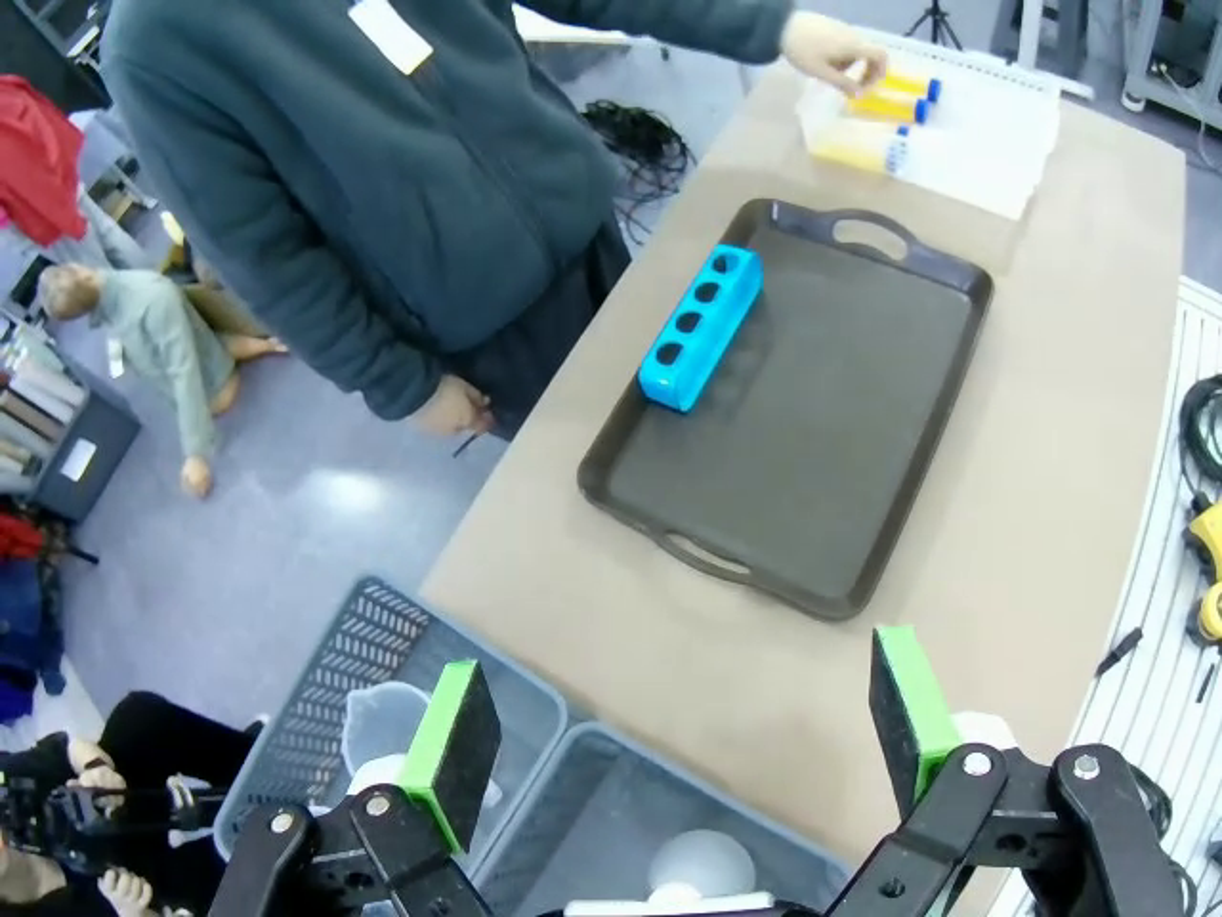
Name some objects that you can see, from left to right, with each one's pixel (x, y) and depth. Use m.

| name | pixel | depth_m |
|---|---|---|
| gray plastic basket | [379, 635] | 0.591 |
| gray plastic basket | [592, 826] | 0.533 |
| black cable bundle | [655, 157] | 2.029 |
| white plastic container | [695, 864] | 0.449 |
| blue tube rack | [699, 331] | 0.629 |
| dark brown tray | [795, 476] | 0.612 |
| yellow tube with blue cap | [877, 106] | 0.751 |
| yellow tube with blue cap | [928, 88] | 0.725 |
| black cable bundle | [1198, 415] | 0.619 |

